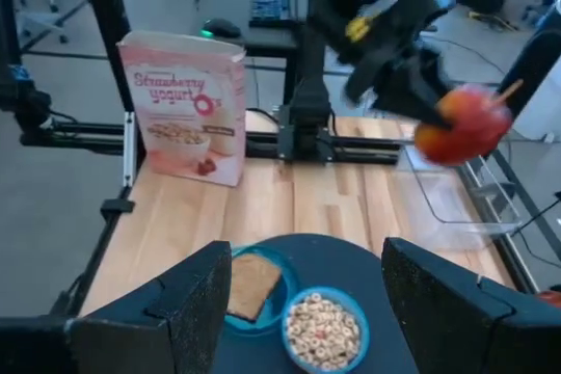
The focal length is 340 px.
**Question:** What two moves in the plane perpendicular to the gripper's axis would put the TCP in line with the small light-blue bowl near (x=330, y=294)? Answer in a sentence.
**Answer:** To center the small light-blue bowl near (x=330, y=294) on the tool axis, the gripper moves 66 mm right and 265 mm down.

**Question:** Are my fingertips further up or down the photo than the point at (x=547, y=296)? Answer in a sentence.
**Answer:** The fingertips are further up in the photo.

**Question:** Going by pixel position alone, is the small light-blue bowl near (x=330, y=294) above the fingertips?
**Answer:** No.

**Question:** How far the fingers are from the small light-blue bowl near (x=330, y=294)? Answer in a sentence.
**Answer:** Distance from the claw tips to the small light-blue bowl near (x=330, y=294) is estimated at 419 mm.

